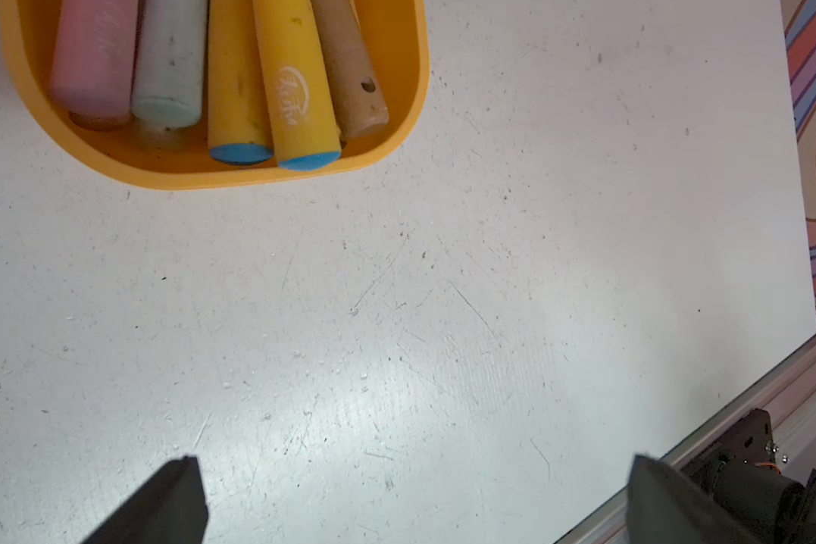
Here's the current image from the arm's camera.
Question: how far is the yellow handle at 295,79 off the gripper line vertically in the hand cam
(in cm) Leave out the unit. Count down as positive.
Answer: -3.9

Question: Is the yellow handle at 295,79 beyond where the jaws end up after a 20 centimetres advance along their pointing direction? Write 1 for yes and 0 for no.
Answer: 0

Question: Could you tell me how far to the left or right the yellow handle at 295,79 is from the fingers, in cm? Leave out the unit. Positive means right.
Answer: -4.5

